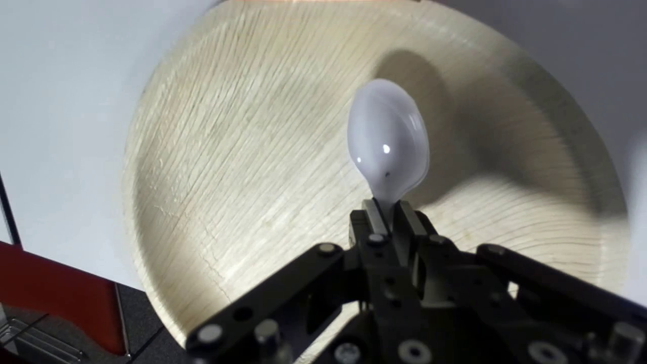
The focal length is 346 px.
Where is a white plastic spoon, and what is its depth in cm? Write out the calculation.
Pixel: (388, 133)
Endpoints: (359, 89), (416, 186)
Span in the image = √((416 − 359)² + (186 − 89)²) = 113 px
Physical span ≈ 5.3 cm
Depth = focal length × physical span / span in the image = 346 × 5.3 / 113 = 16.2 cm
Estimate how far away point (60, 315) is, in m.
0.886
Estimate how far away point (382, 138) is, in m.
0.161
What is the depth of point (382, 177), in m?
0.166
